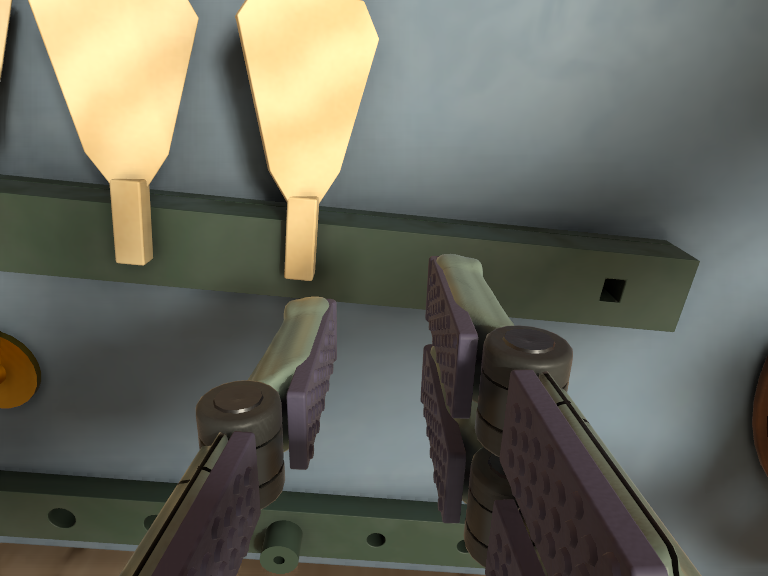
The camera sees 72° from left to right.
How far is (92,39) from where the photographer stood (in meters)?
0.19

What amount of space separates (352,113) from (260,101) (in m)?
0.04

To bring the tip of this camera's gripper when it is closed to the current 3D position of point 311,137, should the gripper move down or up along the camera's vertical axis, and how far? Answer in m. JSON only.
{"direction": "up", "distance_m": 0.077}

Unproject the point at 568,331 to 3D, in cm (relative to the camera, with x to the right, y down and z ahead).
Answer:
(9.8, 2.3, 27.9)

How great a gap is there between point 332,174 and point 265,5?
6.5 centimetres

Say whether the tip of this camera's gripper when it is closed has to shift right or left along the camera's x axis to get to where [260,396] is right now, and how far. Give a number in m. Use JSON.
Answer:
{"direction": "left", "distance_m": 0.021}

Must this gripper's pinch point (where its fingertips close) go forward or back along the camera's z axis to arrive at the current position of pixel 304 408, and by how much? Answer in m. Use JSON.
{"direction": "back", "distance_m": 0.030}

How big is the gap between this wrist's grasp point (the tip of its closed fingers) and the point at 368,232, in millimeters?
105

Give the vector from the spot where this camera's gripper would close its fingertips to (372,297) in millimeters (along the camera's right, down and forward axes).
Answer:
(-4, -14, 108)

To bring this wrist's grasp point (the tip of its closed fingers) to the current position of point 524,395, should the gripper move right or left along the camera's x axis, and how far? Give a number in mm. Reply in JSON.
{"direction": "right", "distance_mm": 22}

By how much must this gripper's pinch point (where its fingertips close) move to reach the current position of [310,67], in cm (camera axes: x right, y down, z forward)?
(-2.6, -10.0, 6.7)

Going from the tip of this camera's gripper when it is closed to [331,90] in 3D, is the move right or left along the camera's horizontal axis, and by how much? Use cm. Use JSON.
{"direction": "left", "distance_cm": 1.9}

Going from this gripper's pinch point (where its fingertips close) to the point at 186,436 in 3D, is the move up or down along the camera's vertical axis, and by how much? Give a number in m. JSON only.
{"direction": "down", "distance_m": 0.068}

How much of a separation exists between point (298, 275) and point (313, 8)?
10.1cm

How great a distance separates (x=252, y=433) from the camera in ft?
0.28

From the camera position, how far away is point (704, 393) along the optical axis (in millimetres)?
295

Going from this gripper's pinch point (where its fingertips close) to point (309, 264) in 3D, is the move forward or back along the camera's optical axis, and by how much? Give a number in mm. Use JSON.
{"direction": "forward", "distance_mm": 90}

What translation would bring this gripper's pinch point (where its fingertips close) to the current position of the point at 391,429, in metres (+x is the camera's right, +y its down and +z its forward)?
(0.005, 0.064, 0.174)

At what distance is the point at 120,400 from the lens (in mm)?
294

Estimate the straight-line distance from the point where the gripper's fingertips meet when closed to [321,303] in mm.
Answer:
22
